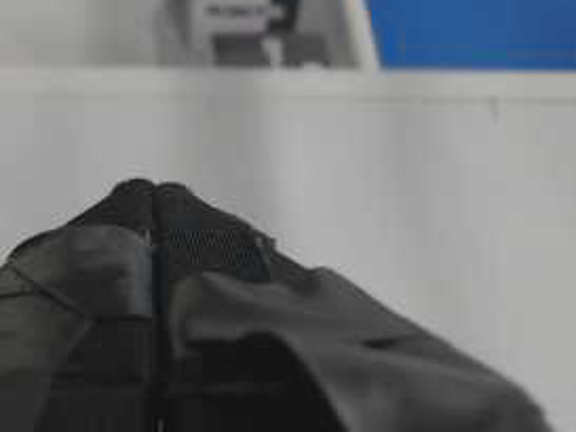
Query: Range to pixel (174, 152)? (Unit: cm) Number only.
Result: 48.9
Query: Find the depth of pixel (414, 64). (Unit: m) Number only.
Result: 0.661
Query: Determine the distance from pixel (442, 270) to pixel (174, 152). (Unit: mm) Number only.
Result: 105
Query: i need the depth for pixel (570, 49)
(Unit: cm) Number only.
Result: 68.4
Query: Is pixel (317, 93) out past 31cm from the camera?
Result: yes
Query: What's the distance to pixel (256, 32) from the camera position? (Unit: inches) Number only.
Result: 25.4
